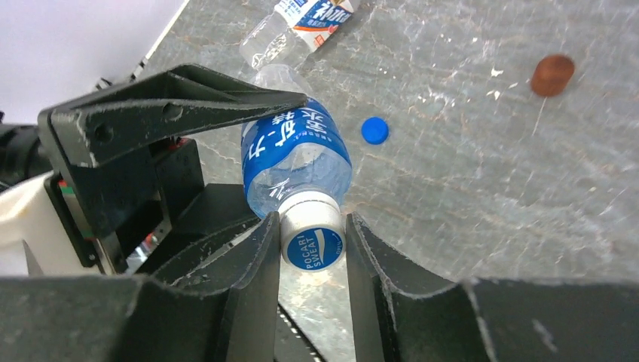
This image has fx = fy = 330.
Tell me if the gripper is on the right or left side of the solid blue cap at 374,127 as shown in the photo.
left
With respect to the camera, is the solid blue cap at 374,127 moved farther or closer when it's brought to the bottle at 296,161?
closer
